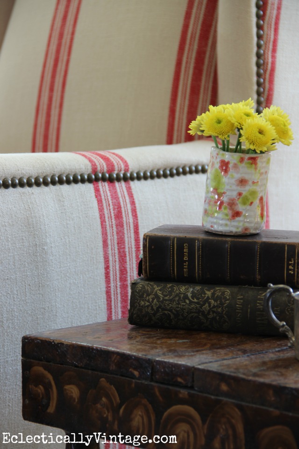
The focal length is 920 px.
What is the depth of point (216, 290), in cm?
99.6
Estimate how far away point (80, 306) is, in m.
1.222
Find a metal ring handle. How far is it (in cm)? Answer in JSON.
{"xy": [271, 314], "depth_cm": 93.1}
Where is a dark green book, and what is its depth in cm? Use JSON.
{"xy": [206, 307], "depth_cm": 99.0}
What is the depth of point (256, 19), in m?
1.382
